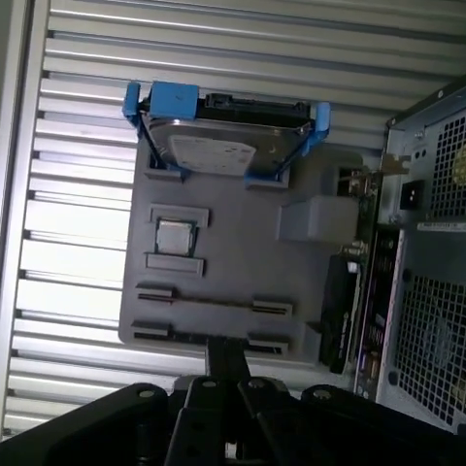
The real-world width of the square silver processor chip is close to 1.4 in.
